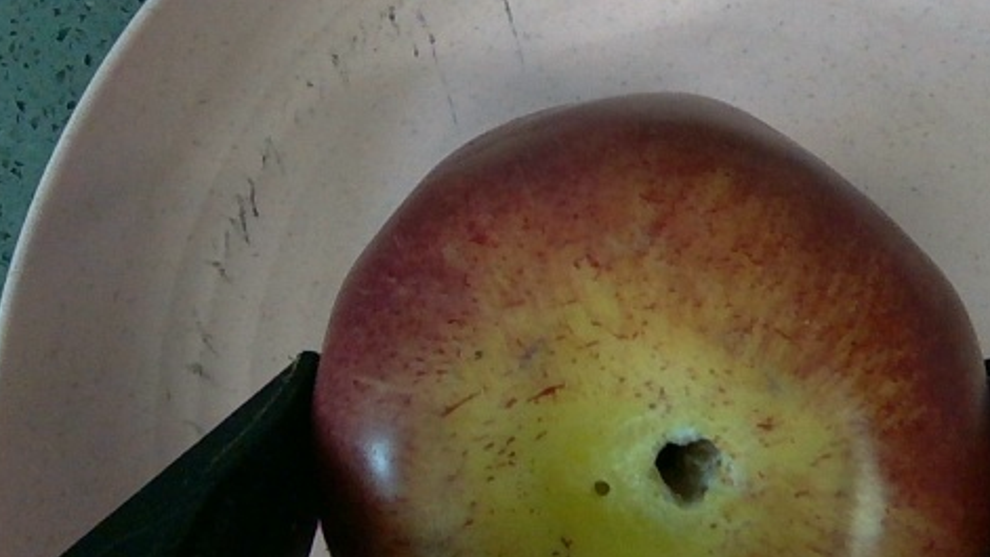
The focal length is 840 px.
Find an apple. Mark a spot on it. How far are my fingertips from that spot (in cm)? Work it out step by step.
Where the fingertips would meet: at (637, 388), depth ≈ 10.2 cm
Apple: at (656, 429), depth ≈ 7.3 cm
Forward = object depth − fingertip depth = 7.3 − 10.2 = -2.9 cm
Right of the fingertips ≈ -0.1 cm
Down from the fingertips ≈ -0.2 cm
Straight-line distance = √(forward² + right² + down²) = √((-2.9)² + (-0.1)² + (-0.2)²) = 2.9 cm
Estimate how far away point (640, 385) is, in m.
0.074
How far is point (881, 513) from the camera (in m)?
0.073
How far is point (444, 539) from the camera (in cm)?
7.6
